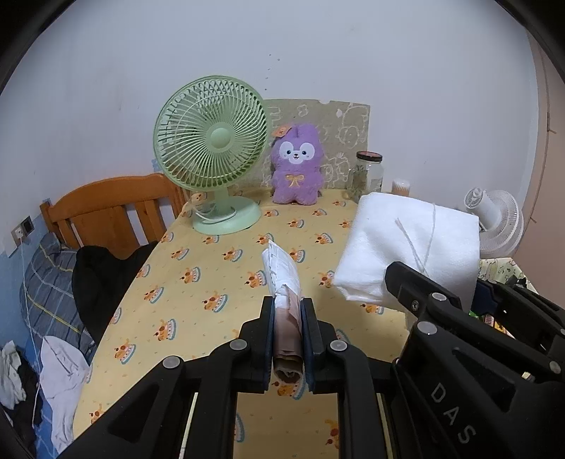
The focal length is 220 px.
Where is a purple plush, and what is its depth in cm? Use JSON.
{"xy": [297, 153], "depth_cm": 51.6}
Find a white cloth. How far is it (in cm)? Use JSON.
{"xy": [383, 222], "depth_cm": 12.3}
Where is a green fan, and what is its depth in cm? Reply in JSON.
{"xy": [210, 134], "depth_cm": 30.2}
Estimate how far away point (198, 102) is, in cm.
27.4
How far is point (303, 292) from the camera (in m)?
0.322
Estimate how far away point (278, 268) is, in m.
0.131
